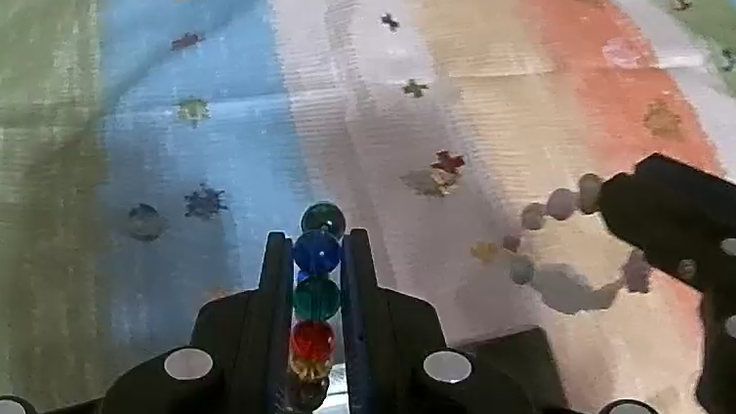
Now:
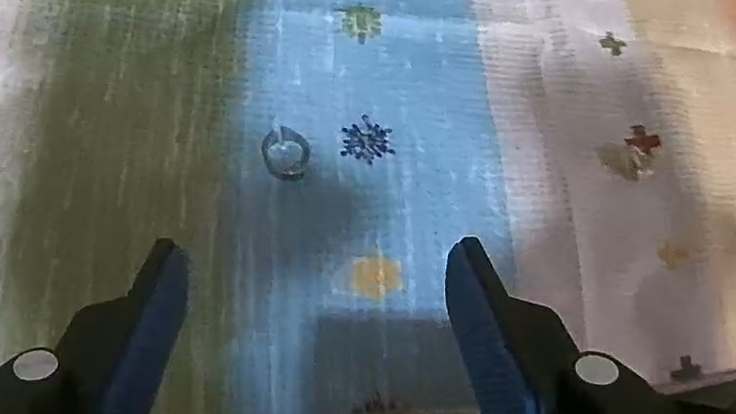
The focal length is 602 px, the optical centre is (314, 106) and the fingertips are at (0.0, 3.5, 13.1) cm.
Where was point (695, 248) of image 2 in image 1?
[509, 243]
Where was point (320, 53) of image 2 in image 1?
[163, 141]
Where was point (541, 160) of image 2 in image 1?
[351, 195]
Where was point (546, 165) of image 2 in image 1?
[355, 198]
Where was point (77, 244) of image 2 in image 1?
out of view
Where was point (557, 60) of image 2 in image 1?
[361, 112]
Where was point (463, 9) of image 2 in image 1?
[276, 86]
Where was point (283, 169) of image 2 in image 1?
[143, 234]
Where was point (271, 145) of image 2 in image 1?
[133, 218]
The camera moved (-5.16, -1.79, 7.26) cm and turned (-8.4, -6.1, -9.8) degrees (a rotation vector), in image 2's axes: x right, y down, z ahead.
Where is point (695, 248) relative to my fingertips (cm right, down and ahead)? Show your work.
Match in image 1: (509, 243)
Lens distortion: too large to triangulate
Depth ≈ 24.4 cm
Right of the camera ≈ 18.5 cm
Down from the camera ≈ 6.9 cm
Offset = (right, down, depth) − fingertips = (18.5, 6.9, 24.4) − (0.0, 3.5, 13.1) = (18.5, 3.4, 11.3) cm
Would closing now pinch that exact spot? no
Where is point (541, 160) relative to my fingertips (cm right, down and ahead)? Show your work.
Match in image 1: (351, 195)
Lens distortion: too large to triangulate
Depth ≈ 25.7 cm
Right of the camera ≈ 10.2 cm
Down from the camera ≈ 2.5 cm
Offset = (right, down, depth) − fingertips = (10.2, 2.5, 25.7) − (0.0, 3.5, 13.1) = (10.2, -1.0, 12.6) cm
Would closing now pinch that exact spot? no
